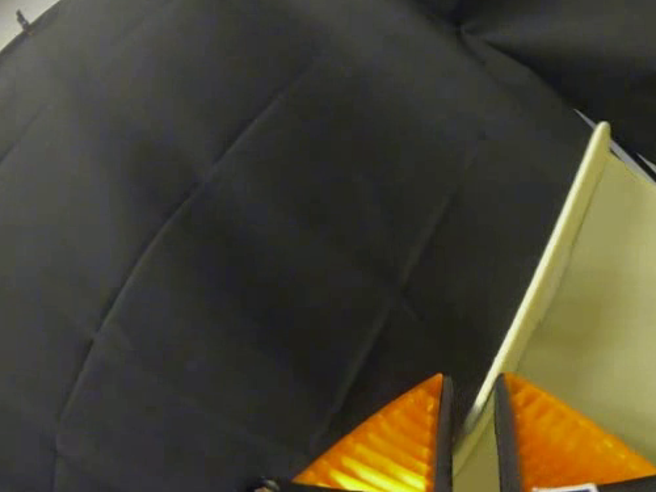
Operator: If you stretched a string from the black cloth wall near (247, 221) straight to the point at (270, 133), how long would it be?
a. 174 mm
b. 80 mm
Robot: a. 174 mm
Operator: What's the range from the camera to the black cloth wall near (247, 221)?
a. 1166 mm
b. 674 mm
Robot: b. 674 mm
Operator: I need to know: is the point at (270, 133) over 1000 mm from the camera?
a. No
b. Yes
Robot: a. No
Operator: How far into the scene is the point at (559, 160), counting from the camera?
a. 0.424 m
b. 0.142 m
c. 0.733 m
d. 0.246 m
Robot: c. 0.733 m
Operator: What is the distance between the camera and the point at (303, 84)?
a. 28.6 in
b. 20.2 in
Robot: a. 28.6 in
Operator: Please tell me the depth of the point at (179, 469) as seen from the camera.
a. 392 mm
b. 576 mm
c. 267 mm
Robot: b. 576 mm
